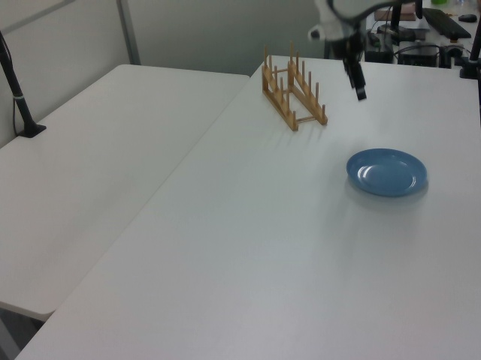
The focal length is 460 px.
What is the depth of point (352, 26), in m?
1.081
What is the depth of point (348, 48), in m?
1.111
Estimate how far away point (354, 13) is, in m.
0.952
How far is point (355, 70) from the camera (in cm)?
110.8
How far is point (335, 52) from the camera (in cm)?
113.3
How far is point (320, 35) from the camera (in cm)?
113.9
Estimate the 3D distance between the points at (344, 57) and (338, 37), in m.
0.054
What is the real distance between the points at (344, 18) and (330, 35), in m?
0.130
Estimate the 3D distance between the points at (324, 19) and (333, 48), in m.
0.077
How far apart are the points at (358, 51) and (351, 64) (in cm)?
3.6
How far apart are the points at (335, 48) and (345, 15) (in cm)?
16.4
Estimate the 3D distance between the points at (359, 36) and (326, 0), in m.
0.129
